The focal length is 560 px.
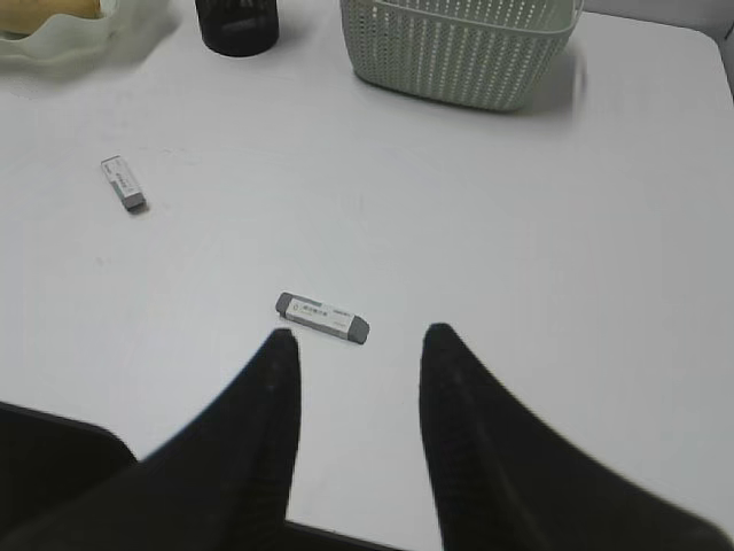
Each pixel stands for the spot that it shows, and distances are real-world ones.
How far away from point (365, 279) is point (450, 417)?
0.297 meters

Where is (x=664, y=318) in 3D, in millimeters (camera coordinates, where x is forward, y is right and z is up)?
(384, 200, -44)

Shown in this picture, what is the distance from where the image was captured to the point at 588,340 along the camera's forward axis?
1.217 ft

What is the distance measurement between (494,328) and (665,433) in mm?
115

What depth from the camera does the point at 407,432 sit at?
1.081ft

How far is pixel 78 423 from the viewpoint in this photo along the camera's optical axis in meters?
0.324

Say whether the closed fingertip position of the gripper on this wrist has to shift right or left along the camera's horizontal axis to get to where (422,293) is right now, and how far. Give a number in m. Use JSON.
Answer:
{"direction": "right", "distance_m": 0.038}

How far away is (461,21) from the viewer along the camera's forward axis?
43.3 cm

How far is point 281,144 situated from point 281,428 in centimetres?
39.3

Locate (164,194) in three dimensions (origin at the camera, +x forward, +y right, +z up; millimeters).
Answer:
(426, -154, 45)

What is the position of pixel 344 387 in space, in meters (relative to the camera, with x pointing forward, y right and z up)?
(0.344, -0.015, -0.081)

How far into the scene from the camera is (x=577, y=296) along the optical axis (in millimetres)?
390

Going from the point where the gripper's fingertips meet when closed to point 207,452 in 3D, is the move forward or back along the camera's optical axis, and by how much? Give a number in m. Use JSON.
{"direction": "back", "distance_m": 0.047}

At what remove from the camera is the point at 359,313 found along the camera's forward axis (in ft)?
1.228

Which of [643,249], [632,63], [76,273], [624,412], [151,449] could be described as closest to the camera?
[151,449]

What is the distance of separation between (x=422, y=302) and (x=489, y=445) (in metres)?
0.306

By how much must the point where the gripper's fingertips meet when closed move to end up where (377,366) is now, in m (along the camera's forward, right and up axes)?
(0.231, 0.006, -0.045)

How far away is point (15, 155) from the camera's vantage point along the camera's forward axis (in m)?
0.442

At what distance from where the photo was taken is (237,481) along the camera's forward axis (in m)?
0.068

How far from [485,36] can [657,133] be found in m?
0.183

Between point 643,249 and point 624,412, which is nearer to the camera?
point 624,412

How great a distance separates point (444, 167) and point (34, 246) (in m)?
0.307

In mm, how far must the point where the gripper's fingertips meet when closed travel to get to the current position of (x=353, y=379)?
232

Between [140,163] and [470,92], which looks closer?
[140,163]

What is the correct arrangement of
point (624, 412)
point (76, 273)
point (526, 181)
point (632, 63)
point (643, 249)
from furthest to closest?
point (632, 63) → point (526, 181) → point (643, 249) → point (76, 273) → point (624, 412)

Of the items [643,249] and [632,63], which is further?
[632,63]

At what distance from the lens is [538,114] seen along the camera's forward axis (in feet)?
1.652
